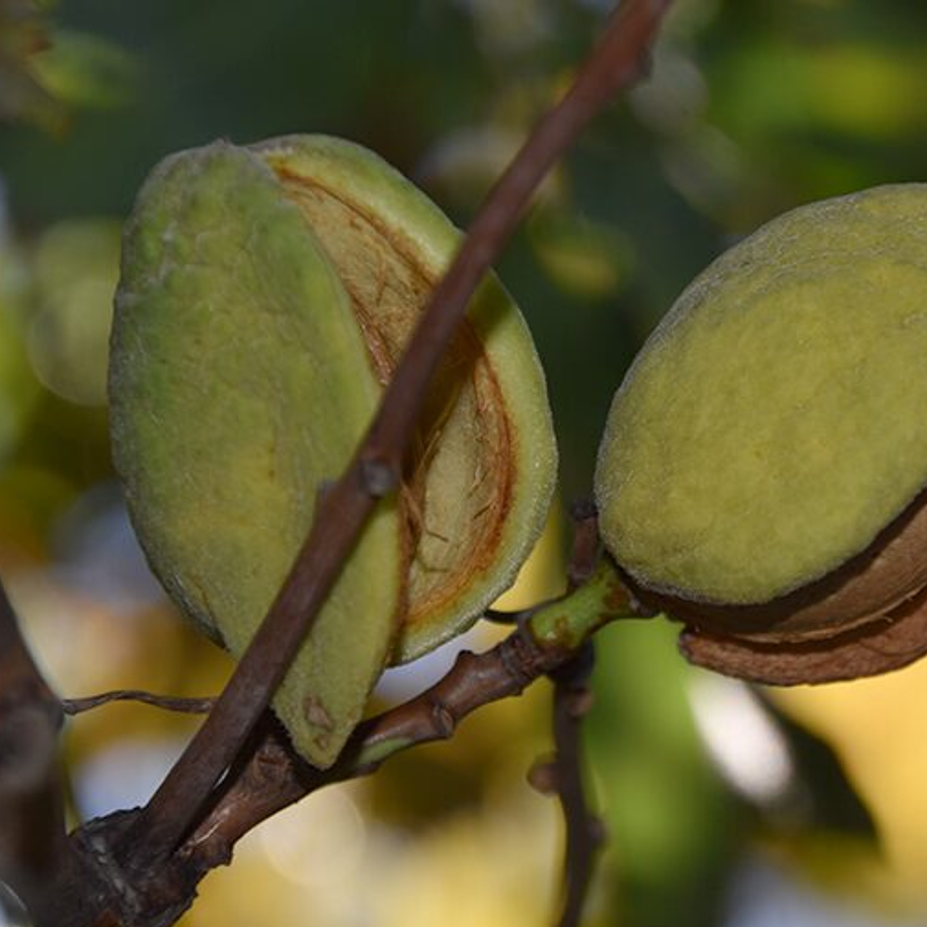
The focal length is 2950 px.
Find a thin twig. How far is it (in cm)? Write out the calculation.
Pixel: (397, 725)
Edges: (158, 894), (625, 597)
Size in pixels = √((625 - 158)² + (894 - 597)²) = 553 px
Physical size ≈ 3.8 cm
Depth = focal length · physical size / size in pixels = 2950 · 3.8 / 553 = 20.3 cm
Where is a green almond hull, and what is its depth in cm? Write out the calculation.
Pixel: (281, 419)
Edges: (215, 149), (336, 755)
Size in pixels = √((336 - 215)² + (755 - 149)²) = 618 px
Physical size ≈ 4.1 cm
Depth = focal length · physical size / size in pixels = 2950 · 4.1 / 618 = 19.6 cm
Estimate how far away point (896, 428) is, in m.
0.197
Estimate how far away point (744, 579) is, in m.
0.202
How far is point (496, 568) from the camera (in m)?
0.211
